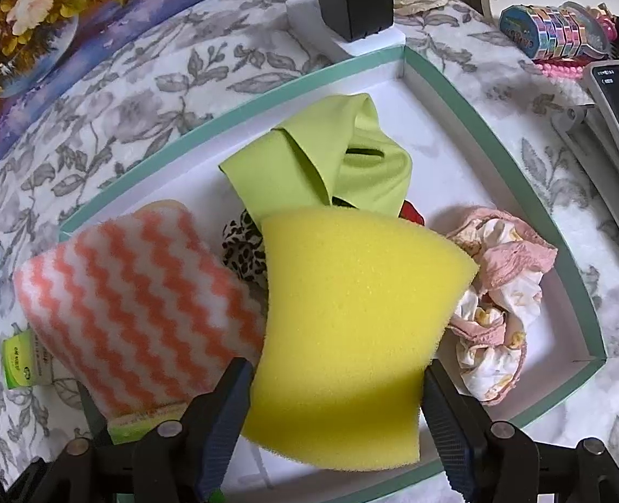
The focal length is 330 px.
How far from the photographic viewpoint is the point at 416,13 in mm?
240

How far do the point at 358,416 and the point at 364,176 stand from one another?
0.096 metres

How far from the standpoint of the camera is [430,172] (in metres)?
0.187

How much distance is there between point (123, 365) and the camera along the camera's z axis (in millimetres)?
146

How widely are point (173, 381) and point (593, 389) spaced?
0.780ft

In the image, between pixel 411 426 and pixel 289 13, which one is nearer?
pixel 411 426

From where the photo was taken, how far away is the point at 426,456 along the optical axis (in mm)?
139

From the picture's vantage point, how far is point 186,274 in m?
0.153

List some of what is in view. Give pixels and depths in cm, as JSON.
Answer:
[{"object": "yellow sponge", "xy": [352, 339], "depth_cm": 10.6}]

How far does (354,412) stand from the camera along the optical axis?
0.102 meters

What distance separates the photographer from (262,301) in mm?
166

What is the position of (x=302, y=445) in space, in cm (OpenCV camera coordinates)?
(-0.3, 7.0, 10.7)

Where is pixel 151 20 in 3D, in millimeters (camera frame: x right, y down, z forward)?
(-204, -296, 313)

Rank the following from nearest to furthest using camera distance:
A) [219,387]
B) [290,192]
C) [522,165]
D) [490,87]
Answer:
[219,387]
[290,192]
[522,165]
[490,87]

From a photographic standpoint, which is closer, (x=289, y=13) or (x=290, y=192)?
(x=290, y=192)

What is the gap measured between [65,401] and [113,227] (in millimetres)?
177

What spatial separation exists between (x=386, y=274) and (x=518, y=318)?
2.78 inches

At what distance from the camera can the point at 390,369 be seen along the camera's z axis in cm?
10.3
